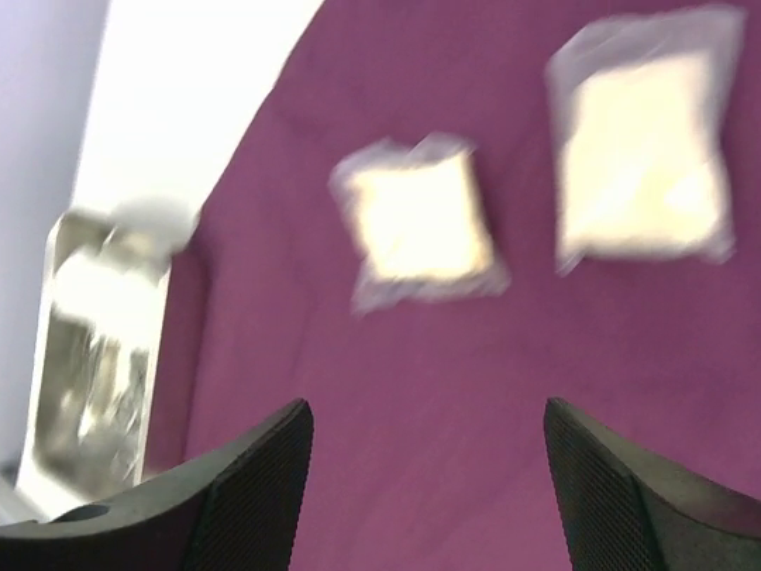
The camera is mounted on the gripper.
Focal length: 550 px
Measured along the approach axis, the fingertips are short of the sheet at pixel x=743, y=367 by 8.0 cm.
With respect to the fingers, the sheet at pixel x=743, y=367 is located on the right.
